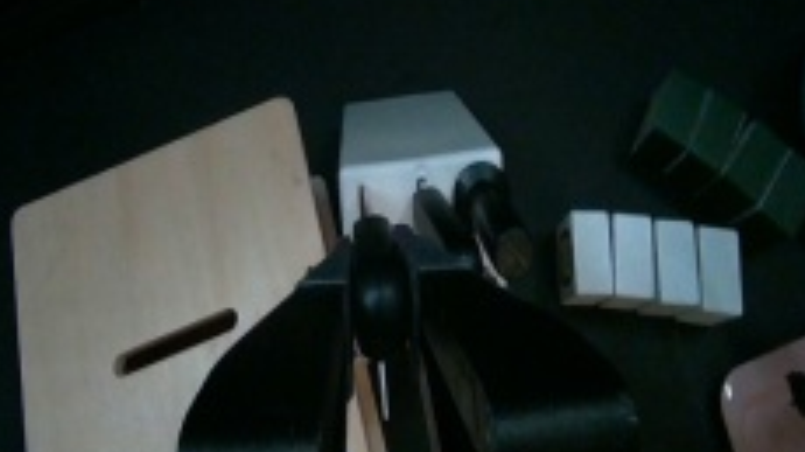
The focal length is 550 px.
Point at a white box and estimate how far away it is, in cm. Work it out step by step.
Location: (582, 240)
Opposite edges: (558, 257), (610, 257)
Size in pixels = 610 − 558 = 52 px
True size ≈ 3.0 cm
Distance = focal length × true size ÷ size in pixels = 550 × 3.0 ÷ 52 = 31.7 cm
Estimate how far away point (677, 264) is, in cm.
30.8
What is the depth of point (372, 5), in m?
0.40
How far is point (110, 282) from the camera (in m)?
0.26
